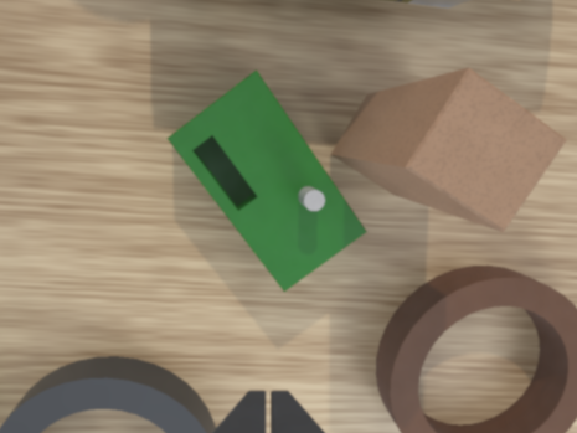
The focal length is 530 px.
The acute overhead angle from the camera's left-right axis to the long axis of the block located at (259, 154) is 54 degrees.
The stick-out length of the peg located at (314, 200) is 15 mm.
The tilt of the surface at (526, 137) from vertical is 90 degrees.
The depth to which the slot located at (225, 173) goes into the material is 17 mm.
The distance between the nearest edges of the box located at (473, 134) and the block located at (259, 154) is 9 mm.
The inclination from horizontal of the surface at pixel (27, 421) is 0 degrees.
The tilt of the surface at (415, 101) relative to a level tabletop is 90 degrees.
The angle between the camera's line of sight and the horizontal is 78 degrees.
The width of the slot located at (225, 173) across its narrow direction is 10 mm.
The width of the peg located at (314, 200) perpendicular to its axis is 8 mm.
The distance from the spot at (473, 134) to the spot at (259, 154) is 91 mm.
